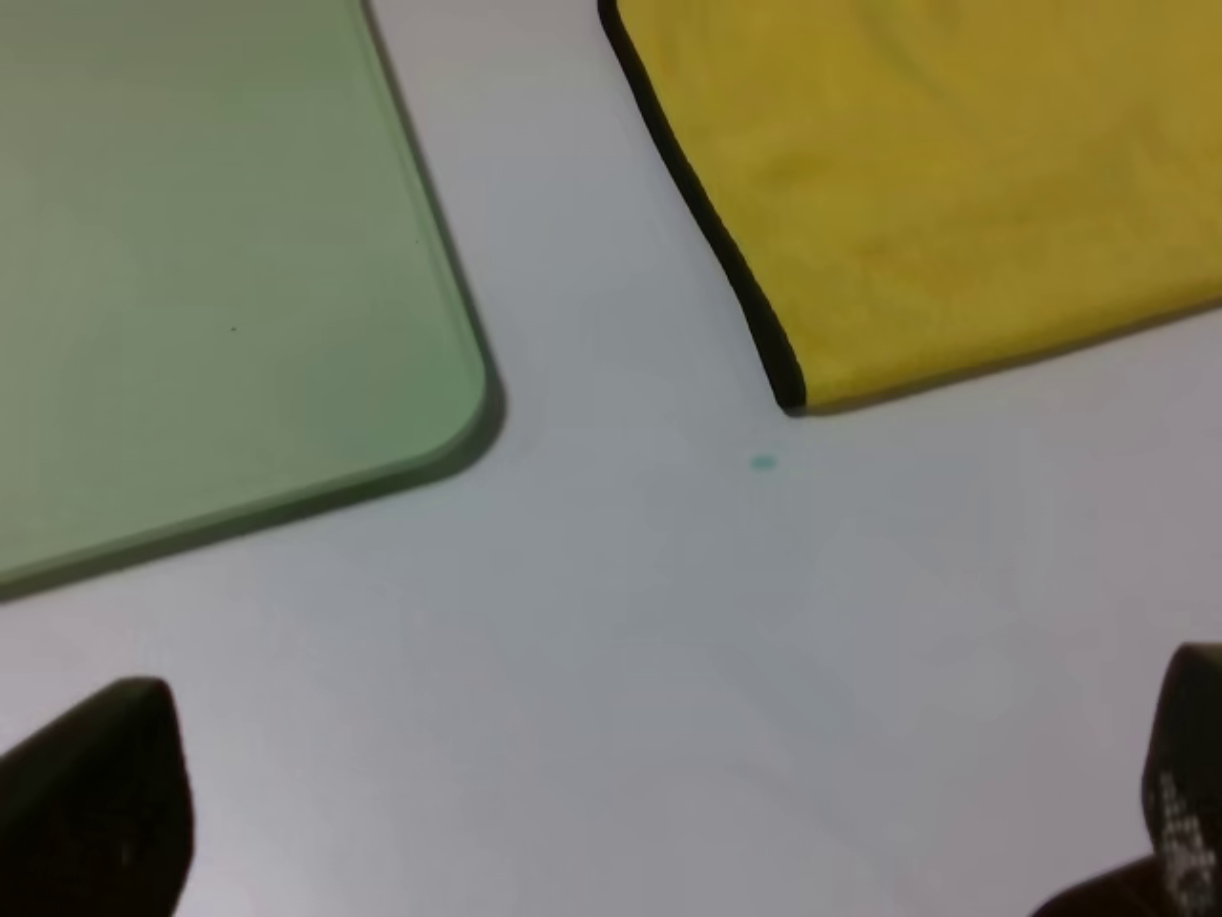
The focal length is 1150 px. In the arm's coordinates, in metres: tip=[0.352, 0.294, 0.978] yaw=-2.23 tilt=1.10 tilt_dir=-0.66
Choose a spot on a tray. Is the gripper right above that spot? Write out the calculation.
Tray: at (193, 268)
Going straight down, the gripper lands: below the image
Gap right in the image: about -0.155 m
Gap up in the image: about 0.270 m
Image right, in the arm's axes = (cos(yaw), sin(yaw)) = (cos(-2.23), sin(-2.23)) = (-0.612, -0.790)
Image up, in the arm's axes = (-sin(yaw), cos(yaw)) = (0.790, -0.612)
Move = gap right * image right + gap up * image up = -0.155 * (-0.612, -0.790) + 0.270 * (0.790, -0.612) = (0.308, -0.043) m
Goal = tip + move = (0.352, 0.294) + (0.308, -0.043) = (0.660, 0.251) m
Distance to move = sqrt(0.308^2 + (-0.043)^2) = 0.311 m
Lined up (within 0.02 m)? 0.311 >= 0.02, so no
